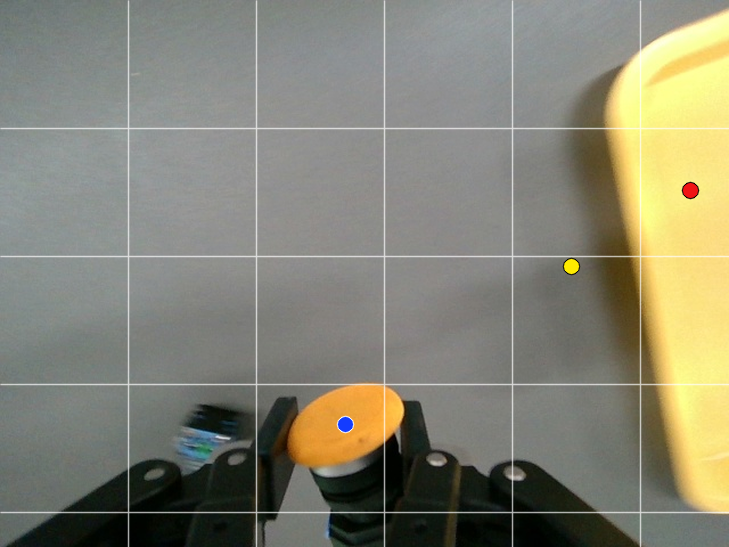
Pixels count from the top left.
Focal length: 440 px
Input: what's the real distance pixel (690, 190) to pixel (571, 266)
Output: ~8.8 cm
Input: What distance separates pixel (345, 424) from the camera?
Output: ~13.4 cm
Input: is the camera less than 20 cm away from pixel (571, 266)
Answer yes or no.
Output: No
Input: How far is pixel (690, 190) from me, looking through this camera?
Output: ~28.5 cm
